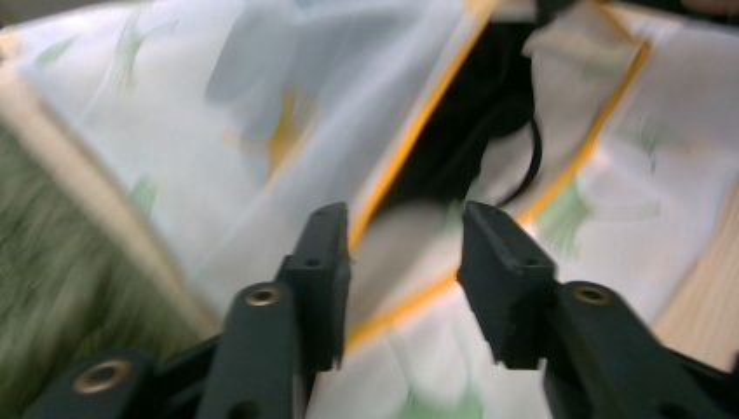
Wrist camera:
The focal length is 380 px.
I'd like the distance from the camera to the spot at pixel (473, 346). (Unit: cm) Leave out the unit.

17.5

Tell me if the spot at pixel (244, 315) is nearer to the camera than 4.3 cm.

No.

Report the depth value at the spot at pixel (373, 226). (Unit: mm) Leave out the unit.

218

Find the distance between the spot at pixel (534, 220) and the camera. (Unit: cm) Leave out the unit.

21.7

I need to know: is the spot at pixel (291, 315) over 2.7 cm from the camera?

Yes.

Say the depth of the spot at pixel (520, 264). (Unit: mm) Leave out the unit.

72

